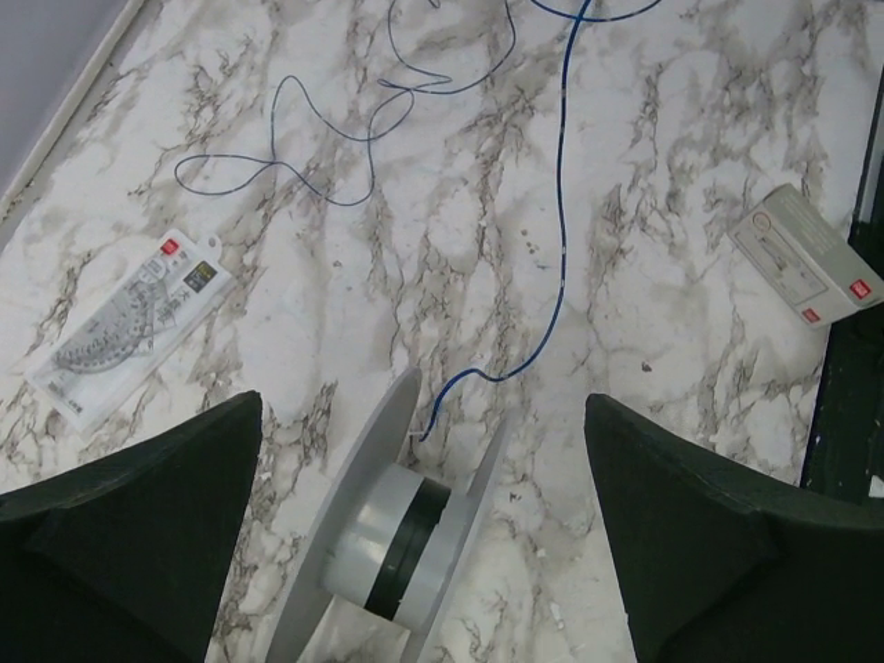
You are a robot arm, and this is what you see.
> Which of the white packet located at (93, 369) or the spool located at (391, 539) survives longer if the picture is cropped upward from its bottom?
The white packet.
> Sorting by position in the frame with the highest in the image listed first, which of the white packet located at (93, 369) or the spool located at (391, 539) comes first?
The white packet.
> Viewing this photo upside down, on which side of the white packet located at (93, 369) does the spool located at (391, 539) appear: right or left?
Left.
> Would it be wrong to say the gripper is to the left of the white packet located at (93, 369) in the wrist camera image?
Yes.
